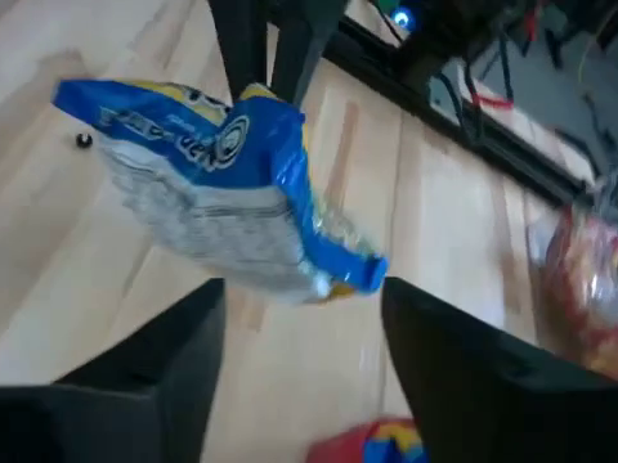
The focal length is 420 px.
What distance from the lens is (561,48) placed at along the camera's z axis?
3965 mm

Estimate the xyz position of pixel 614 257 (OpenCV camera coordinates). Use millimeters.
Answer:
(314, 27, 453)

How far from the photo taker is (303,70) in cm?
13.0

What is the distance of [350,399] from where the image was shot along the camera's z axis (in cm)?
28.4

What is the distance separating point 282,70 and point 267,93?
15mm

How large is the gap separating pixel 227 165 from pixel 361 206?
0.265 metres

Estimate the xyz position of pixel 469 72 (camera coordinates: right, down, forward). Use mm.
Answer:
(185, -185, 500)

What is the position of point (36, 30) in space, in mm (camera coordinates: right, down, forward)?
(-190, -141, 275)

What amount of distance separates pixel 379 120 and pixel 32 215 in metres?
0.343

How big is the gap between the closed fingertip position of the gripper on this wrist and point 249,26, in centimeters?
8.2

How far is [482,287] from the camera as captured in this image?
16.46 inches

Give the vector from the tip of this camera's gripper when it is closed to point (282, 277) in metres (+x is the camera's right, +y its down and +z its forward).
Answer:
(-0.010, -0.005, 0.012)

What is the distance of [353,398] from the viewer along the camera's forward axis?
11.23 inches

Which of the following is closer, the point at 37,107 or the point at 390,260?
the point at 37,107

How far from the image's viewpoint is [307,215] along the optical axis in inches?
4.36

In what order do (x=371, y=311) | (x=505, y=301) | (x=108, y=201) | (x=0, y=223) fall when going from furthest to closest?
(x=505, y=301) > (x=371, y=311) > (x=108, y=201) > (x=0, y=223)

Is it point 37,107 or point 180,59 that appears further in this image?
point 180,59

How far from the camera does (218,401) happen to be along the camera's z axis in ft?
0.772

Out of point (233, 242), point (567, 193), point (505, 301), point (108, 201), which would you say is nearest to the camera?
point (233, 242)

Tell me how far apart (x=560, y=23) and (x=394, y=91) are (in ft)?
15.351

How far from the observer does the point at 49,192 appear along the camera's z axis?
0.233 metres

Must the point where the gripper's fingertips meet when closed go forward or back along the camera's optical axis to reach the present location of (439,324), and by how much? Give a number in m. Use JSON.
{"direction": "back", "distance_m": 0.030}

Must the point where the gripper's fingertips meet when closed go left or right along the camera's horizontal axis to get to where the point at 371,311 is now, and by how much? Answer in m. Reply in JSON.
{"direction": "right", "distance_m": 0.046}

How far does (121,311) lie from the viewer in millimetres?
228

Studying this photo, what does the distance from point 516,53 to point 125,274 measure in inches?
155.34

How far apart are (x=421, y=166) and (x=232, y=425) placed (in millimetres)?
328

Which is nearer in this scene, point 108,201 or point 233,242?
point 233,242
